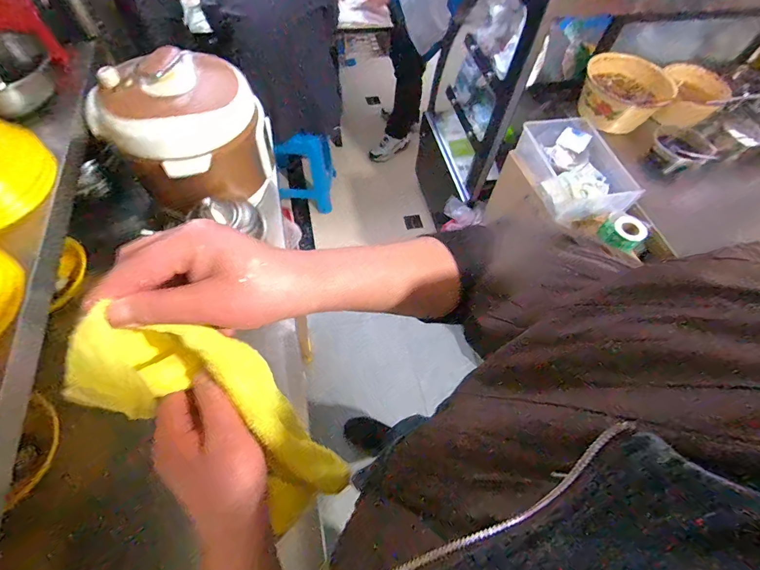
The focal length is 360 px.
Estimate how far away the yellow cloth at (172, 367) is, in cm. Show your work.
Endpoints: (78, 319), (343, 490)
True size ≈ 23.5 cm
Size in pixels = √((343 − 78)² + (490 − 319)²) = 315 px
Depth = focal length × true size / size in pixels = 360 × 23.5 / 315 = 26.9 cm
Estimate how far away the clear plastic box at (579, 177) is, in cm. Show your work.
Endpoints: (540, 121), (613, 213)
True size ≈ 31.7 cm
Size in pixels = √((613 − 540)² + (213 − 121)²) = 117 px
Depth = focal length × true size / size in pixels = 360 × 31.7 / 117 = 97.5 cm
